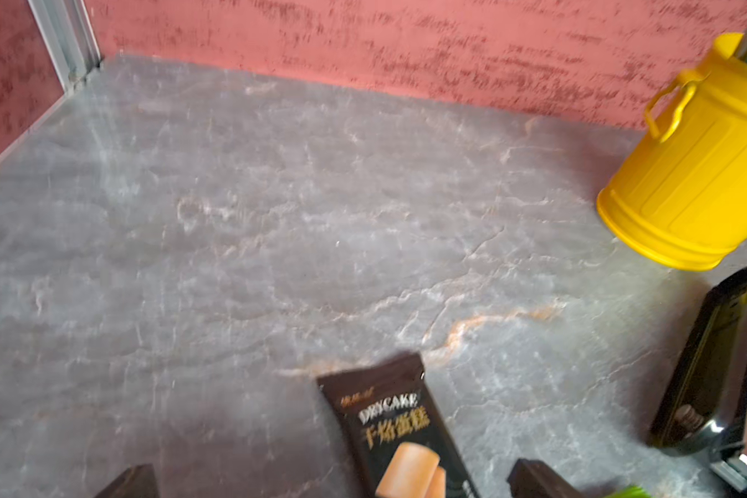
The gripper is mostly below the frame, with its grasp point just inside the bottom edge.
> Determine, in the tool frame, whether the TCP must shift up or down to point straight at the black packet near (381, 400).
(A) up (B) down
(B) down
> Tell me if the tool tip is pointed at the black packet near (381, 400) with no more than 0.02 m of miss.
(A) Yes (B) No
(B) No
